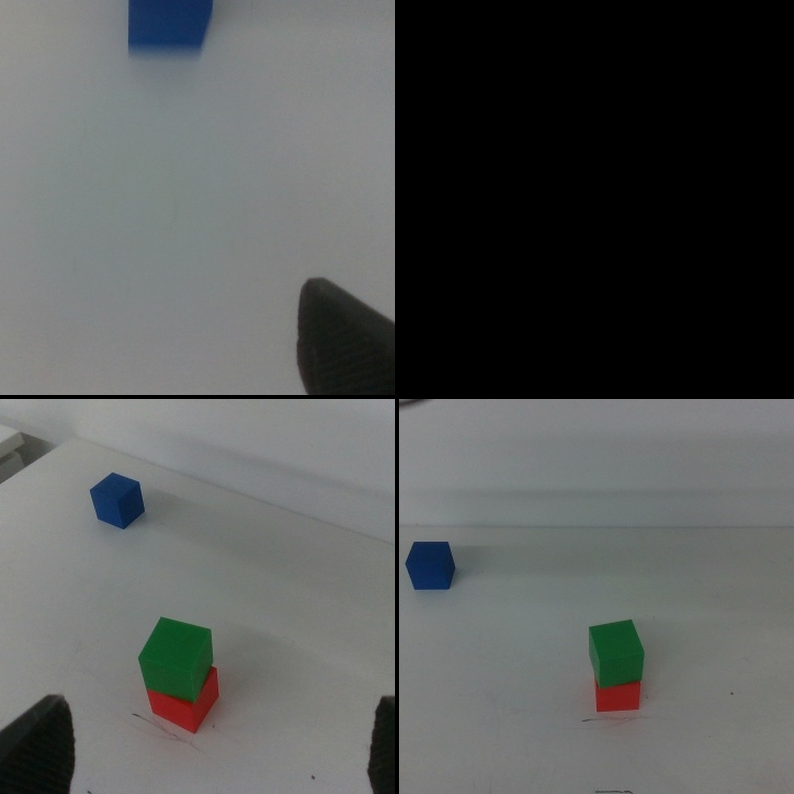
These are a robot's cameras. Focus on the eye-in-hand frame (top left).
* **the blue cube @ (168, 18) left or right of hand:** right
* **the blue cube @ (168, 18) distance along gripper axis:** 225 mm
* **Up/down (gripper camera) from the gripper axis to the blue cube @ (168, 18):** up
